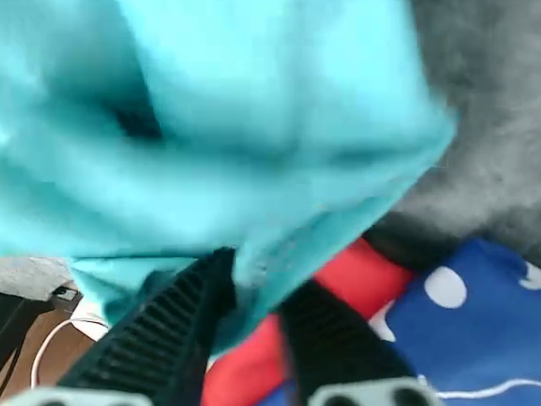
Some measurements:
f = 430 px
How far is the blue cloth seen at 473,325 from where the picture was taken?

Roughly 12.6 centimetres from the viewpoint.

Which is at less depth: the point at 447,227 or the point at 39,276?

Going with the point at 447,227.

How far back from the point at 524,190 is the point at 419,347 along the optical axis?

Close to 2.2 centimetres.

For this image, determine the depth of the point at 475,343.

Roughly 12.6 centimetres.

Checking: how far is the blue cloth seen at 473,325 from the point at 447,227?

I'd say 2.9 centimetres.

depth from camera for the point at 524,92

The point at 524,92 sits about 9.1 centimetres away.

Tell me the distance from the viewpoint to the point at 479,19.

I'd estimate 8.3 centimetres.

